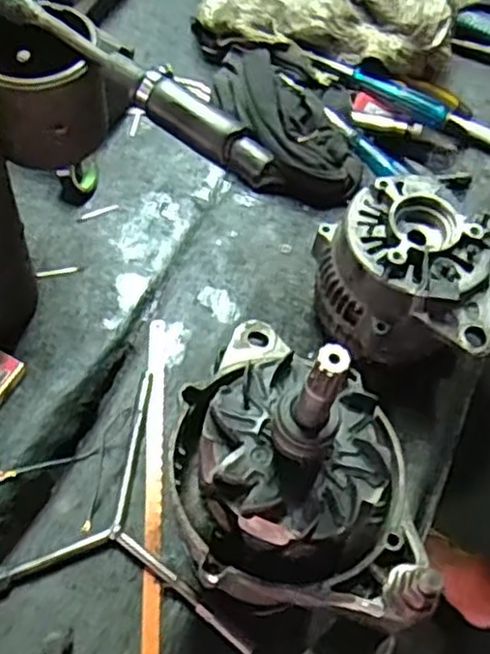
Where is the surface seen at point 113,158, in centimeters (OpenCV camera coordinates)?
(-13.5, -17.4, 73.0)

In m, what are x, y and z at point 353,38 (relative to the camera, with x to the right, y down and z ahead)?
(0.111, -0.297, 0.741)

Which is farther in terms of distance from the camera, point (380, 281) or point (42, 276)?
point (42, 276)

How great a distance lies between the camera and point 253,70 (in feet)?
2.351

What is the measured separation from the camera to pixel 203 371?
634 millimetres

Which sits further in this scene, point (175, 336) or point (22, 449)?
point (175, 336)

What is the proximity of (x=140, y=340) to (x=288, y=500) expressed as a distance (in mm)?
302

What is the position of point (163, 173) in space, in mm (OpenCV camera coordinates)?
(-83, -156, 726)

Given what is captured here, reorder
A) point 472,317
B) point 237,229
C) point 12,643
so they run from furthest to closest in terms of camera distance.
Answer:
point 237,229, point 472,317, point 12,643

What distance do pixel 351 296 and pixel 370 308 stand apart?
0.061 ft

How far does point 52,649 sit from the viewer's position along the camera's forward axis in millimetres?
493

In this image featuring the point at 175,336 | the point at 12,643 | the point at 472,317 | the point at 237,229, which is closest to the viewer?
the point at 12,643

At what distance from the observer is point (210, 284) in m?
0.674

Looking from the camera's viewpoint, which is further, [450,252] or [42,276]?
[42,276]

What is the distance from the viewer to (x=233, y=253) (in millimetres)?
693

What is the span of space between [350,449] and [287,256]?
1.120 ft

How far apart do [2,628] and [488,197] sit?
2.007ft

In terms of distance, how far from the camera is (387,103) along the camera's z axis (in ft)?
2.473

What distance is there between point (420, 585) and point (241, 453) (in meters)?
0.104

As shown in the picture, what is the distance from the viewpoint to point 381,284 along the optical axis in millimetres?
551

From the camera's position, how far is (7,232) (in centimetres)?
53.8

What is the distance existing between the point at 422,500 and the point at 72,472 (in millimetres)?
286

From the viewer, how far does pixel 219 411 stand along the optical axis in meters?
0.388
